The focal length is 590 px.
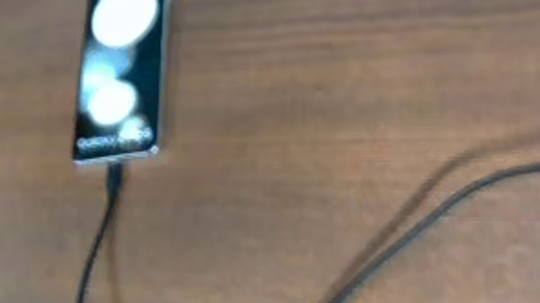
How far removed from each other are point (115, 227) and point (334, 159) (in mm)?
154

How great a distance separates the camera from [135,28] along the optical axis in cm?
44.9

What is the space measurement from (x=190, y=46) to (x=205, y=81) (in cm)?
3.4

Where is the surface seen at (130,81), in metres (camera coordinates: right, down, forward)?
(-0.103, -0.052, 0.432)

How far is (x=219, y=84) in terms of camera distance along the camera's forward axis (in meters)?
0.412

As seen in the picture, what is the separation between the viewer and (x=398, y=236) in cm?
33.6

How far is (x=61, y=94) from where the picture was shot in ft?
1.500

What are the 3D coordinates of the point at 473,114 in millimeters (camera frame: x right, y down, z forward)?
(114, -21, 350)

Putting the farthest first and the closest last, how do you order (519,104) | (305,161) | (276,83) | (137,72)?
(137,72) > (276,83) > (305,161) > (519,104)

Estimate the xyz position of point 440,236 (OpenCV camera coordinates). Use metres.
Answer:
(0.091, 0.046, 0.330)

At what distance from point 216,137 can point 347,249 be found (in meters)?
0.117

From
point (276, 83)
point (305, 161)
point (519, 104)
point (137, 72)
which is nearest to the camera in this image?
point (519, 104)

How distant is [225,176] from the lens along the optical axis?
1.258 ft

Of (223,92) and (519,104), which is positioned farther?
(223,92)

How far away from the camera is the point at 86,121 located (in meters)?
0.432

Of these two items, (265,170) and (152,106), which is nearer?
(265,170)

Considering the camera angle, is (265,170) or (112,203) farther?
(112,203)

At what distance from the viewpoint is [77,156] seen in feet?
1.389

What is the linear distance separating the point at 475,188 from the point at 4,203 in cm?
33.0

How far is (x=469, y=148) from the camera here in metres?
0.343

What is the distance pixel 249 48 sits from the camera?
0.415 meters

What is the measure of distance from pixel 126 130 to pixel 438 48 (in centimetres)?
21.3

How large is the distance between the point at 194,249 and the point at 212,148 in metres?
0.068
